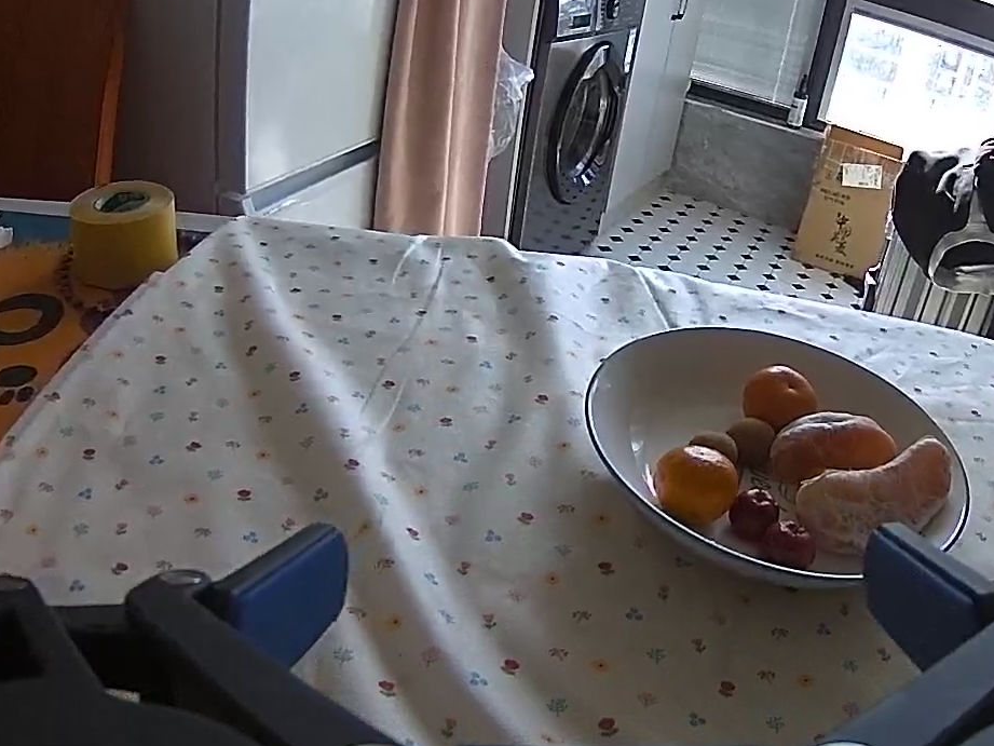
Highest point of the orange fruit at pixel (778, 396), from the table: 4.4 cm
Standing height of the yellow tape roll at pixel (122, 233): 4.5 cm
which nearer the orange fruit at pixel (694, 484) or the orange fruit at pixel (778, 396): The orange fruit at pixel (694, 484)
